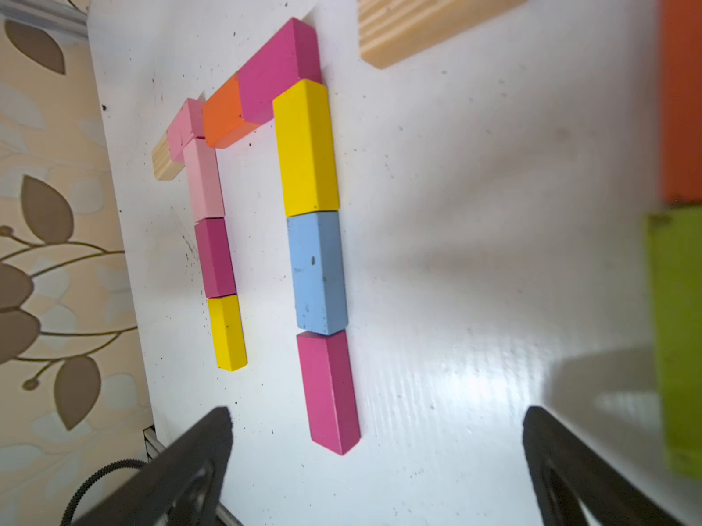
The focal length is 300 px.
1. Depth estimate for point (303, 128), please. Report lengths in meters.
0.150 meters.
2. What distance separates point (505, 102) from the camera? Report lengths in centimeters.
It's roughly 9.6 centimeters from the lens.
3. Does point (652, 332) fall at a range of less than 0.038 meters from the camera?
No.
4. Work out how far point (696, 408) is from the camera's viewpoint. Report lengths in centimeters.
It's 6.4 centimeters away.
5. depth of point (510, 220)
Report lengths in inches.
Depth: 3.9 inches.
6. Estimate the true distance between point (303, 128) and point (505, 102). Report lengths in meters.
Close to 0.094 meters.
